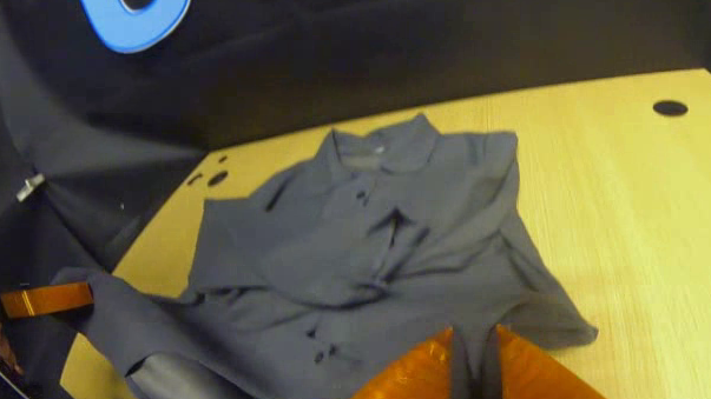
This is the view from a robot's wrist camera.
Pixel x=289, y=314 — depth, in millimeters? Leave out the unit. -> 369
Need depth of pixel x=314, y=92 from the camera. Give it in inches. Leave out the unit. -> 26.2
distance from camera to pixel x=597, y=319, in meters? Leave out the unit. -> 0.241
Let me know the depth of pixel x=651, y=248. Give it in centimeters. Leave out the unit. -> 26.1
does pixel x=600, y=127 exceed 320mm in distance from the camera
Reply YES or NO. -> YES
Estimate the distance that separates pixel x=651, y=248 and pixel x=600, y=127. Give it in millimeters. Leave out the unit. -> 244
